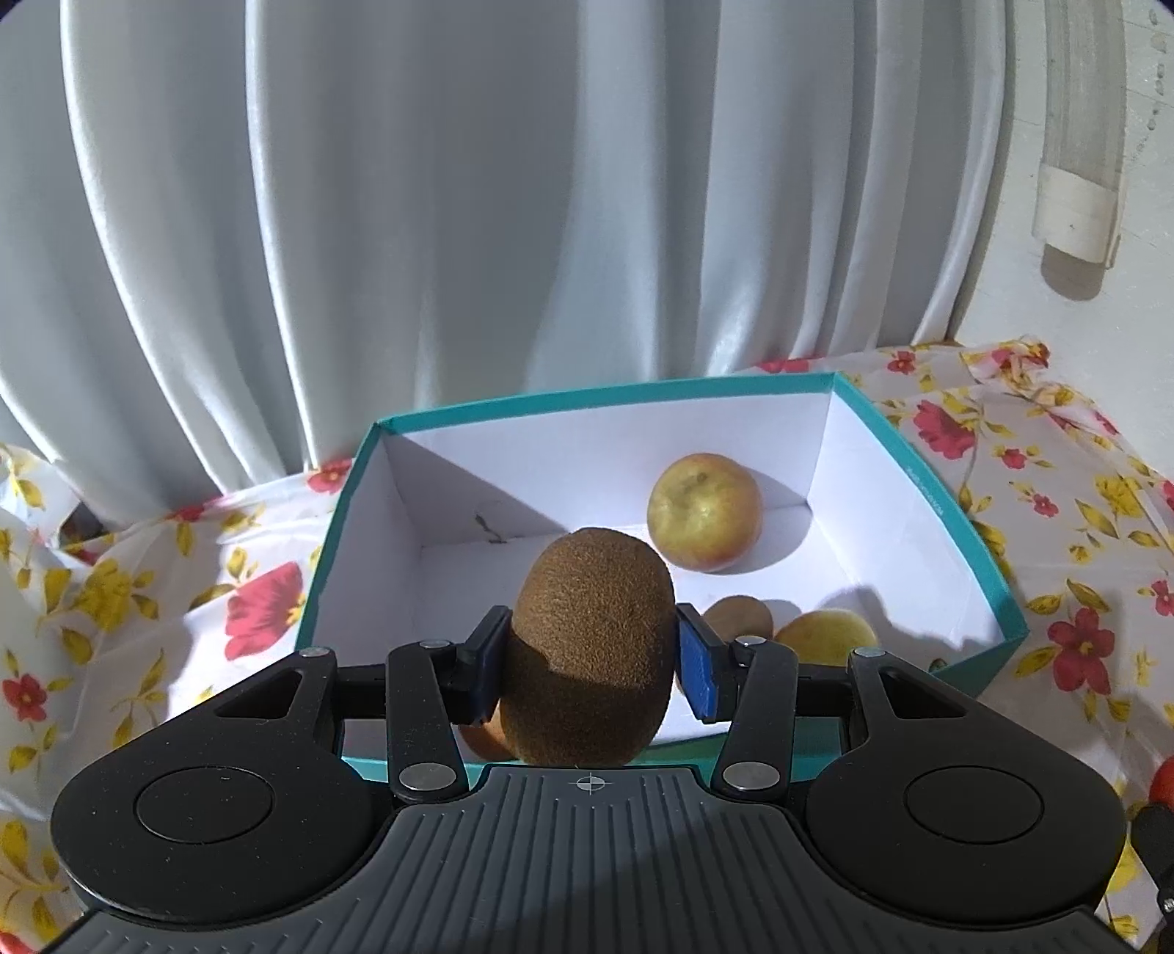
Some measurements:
> Compare the depth of the teal box seen at (450, 501) and the yellow fruit seen at (706, 501). Which is farther?
the teal box
> Not the length, the width: how wide is the yellow fruit seen at (706, 501) in millimeters?
69 millimeters
> What distance separates the brown kiwi seen at (593, 647) from the camera in millimeters?
114 millimeters
> I'm wondering how far the teal box seen at (450, 501) is from the brown kiwi seen at (593, 647). Use millimeters.
254 millimeters
